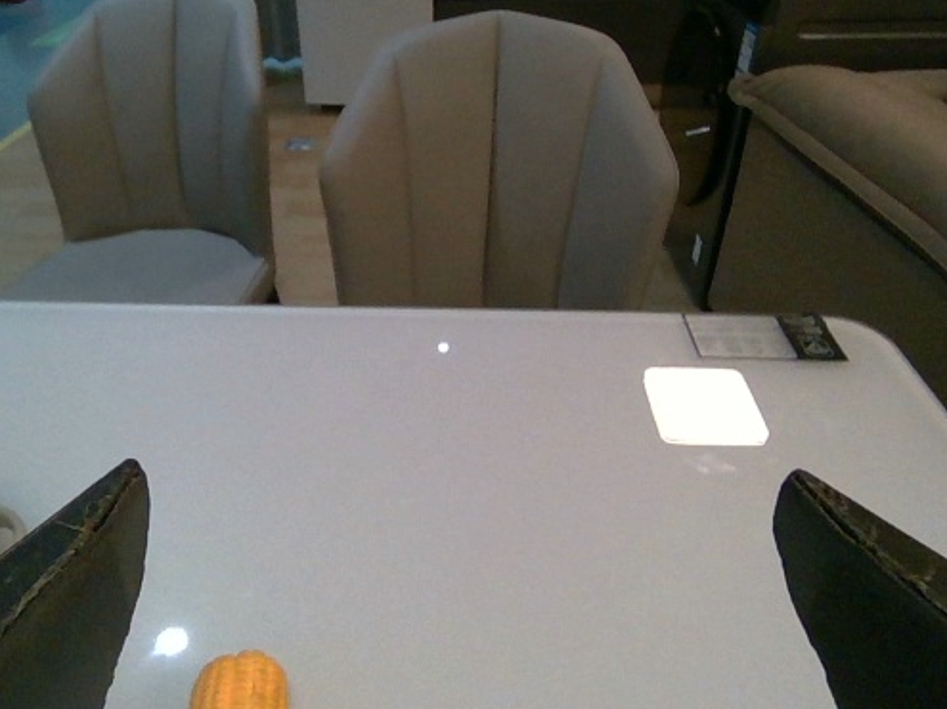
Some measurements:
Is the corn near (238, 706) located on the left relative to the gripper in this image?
yes

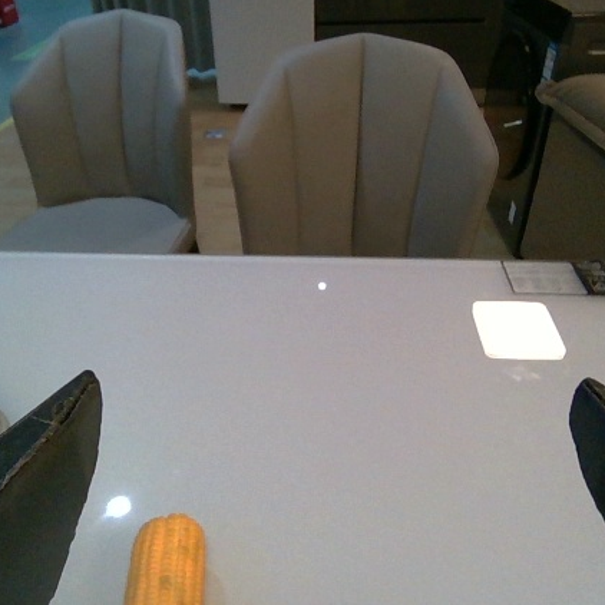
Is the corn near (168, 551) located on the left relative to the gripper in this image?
yes

